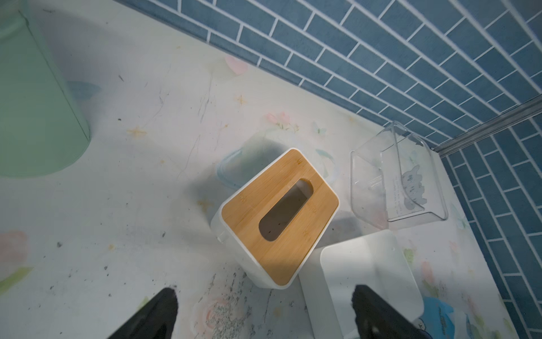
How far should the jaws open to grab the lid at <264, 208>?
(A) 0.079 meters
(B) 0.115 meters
B
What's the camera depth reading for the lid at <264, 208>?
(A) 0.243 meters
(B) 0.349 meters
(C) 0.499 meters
A
